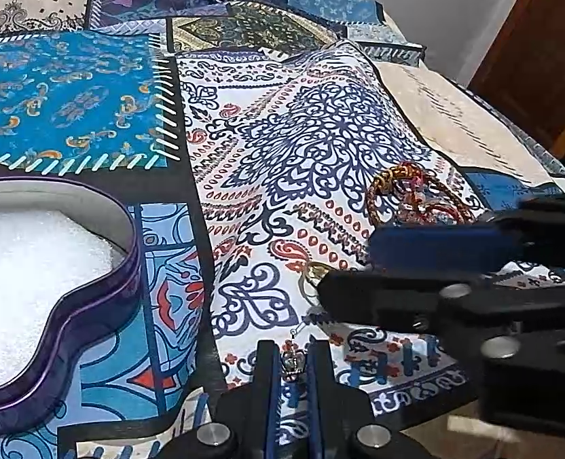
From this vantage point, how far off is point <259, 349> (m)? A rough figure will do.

0.11 m.

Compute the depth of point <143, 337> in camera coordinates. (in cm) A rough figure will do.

15 cm.

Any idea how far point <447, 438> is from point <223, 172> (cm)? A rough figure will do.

18 cm.

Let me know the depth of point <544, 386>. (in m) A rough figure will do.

0.06 m.

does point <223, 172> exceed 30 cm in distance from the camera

No.

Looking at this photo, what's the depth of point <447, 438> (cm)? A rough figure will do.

10 cm.

